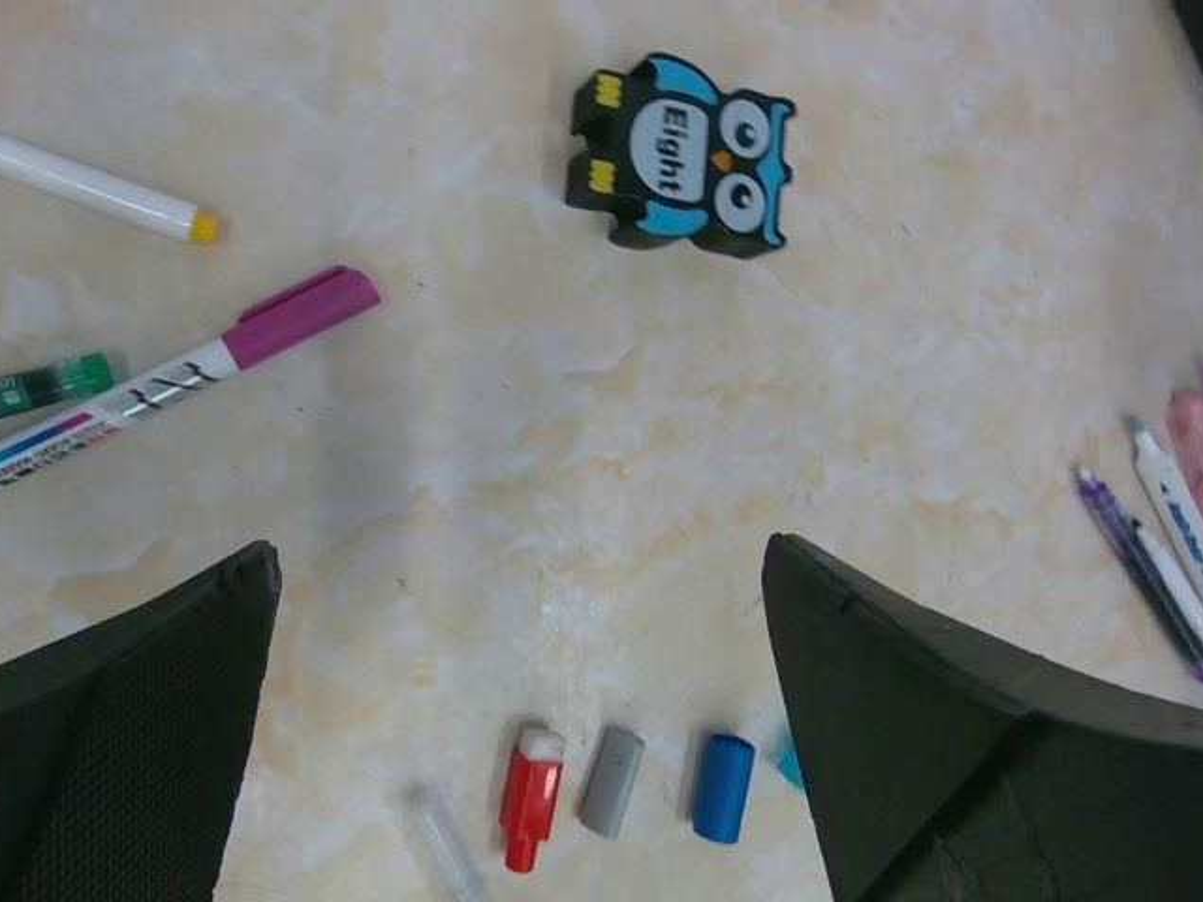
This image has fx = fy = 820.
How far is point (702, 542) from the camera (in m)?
0.267
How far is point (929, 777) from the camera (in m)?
0.087
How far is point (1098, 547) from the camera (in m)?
0.329
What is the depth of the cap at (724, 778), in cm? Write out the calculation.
Real size ~ 3.3 cm
Edges: (714, 840), (731, 736)
Apparent size = sqrt((731 - 714)**2 + (840 - 736)**2) = 105 px
Distance = focal length * real size / apparent size = 820 * 3.3 / 105 = 25.8 cm
